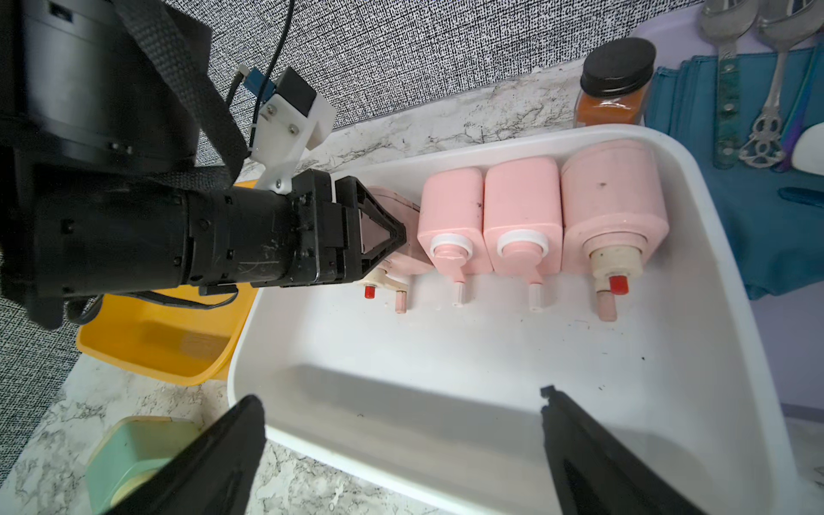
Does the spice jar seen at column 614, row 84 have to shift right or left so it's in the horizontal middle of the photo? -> left
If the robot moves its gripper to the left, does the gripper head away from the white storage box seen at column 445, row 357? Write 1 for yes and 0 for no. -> 1
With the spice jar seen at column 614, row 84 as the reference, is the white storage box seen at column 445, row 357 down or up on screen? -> down
